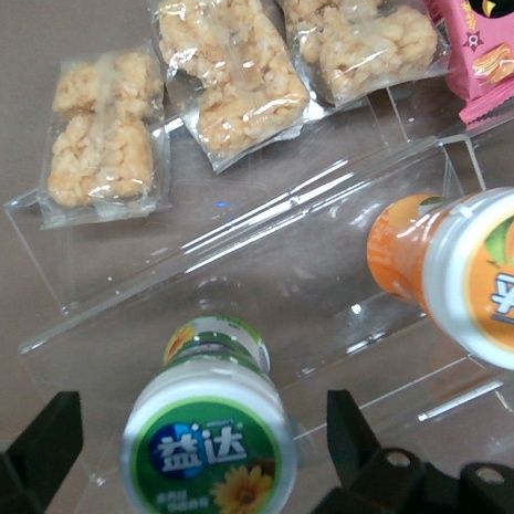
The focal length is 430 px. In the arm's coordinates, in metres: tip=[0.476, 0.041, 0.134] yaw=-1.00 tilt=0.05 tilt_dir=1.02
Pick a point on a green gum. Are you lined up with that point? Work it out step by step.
Green gum: at (209, 442)
Going straight down, the gripper lands at: (208, 395)
Offset right in the picture ≈ 0.003 m
Offset up in the picture ≈ -0.002 m
Picture right, in the arm's axes = (cos(yaw), sin(yaw)) = (cos(-1.00), sin(-1.00)) = (0.540, -0.841)
Picture up, in the arm's axes = (-sin(yaw), cos(yaw)) = (0.841, 0.540)
Move = offset right × picture right + offset up × picture up = 0.003 × (0.540, -0.841) + (-0.002) × (0.841, 0.540) = (0.000, -0.004) m
Target = tip + move = (0.476, 0.041) + (0.000, -0.004) = (0.476, 0.037) m
Distance to move = √(0.000² + (-0.004)²) = 0.004 m
Lined up (within 0.02 m)? 0.004 < 0.02, so yes
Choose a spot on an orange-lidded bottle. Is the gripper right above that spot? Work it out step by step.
Orange-lidded bottle: at (489, 275)
Going straight down, the gripper lands at: (208, 395)
Offset right in the picture ≈ 0.085 m
Offset up in the picture ≈ 0.047 m
Picture right, in the arm's axes = (cos(yaw), sin(yaw)) = (cos(-1.00), sin(-1.00)) = (0.540, -0.841)
Picture up, in the arm's axes = (-sin(yaw), cos(yaw)) = (0.841, 0.540)
Move = offset right × picture right + offset up × picture up = 0.085 × (0.540, -0.841) + 0.047 × (0.841, 0.540) = (0.085, -0.046) m
Target = tip + move = (0.476, 0.041) + (0.085, -0.046) = (0.561, -0.005) m
Distance to move = √(0.085² + (-0.046)²) = 0.097 m
Lined up (within 0.02 m)? 0.097 ≥ 0.02, so no
